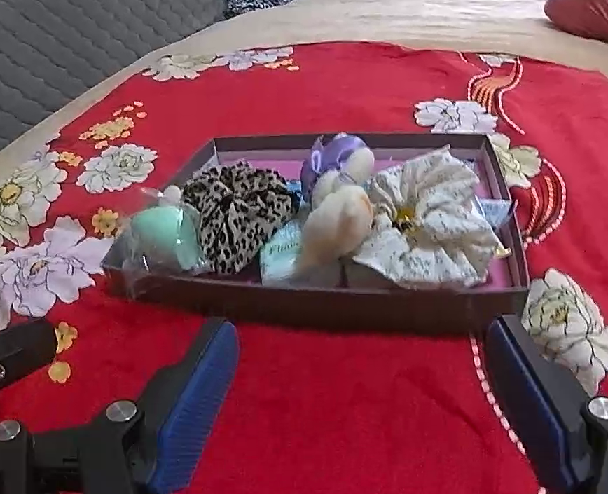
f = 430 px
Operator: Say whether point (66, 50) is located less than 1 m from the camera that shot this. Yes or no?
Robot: Yes
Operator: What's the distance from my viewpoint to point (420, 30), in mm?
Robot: 856 mm
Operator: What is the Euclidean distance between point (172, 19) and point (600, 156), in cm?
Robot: 111.9 cm
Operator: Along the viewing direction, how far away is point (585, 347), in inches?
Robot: 8.1 in
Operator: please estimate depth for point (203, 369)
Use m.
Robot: 0.099 m
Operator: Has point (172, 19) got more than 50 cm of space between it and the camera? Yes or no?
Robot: Yes
